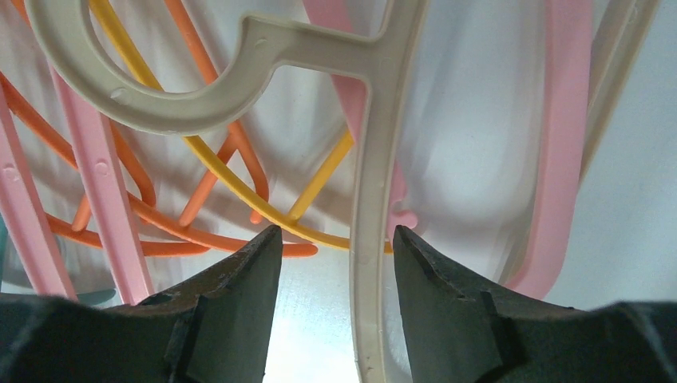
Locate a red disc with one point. I can't answer that: there isn't a red disc in the photo.
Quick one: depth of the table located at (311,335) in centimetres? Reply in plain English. Roughly 22 cm.
